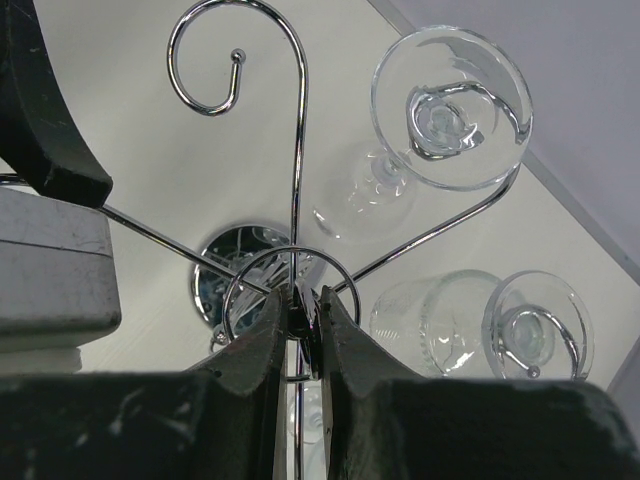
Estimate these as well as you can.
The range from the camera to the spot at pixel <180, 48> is 0.459 m.
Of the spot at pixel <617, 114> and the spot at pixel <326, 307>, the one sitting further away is the spot at pixel <617, 114>.
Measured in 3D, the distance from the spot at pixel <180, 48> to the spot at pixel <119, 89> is 0.086 m.
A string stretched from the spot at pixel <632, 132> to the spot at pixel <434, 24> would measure 0.276 m.
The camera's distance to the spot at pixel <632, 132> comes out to 0.455 m.
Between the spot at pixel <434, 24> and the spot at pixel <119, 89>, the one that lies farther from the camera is the spot at pixel <434, 24>.
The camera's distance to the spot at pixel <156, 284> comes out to 0.446 m.
